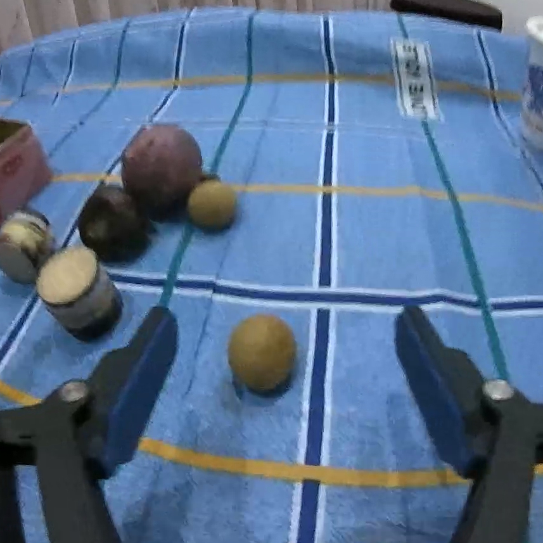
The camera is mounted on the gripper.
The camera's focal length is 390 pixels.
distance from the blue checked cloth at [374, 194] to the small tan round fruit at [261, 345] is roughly twelve centimetres
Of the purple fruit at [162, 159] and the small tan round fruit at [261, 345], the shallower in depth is the small tan round fruit.
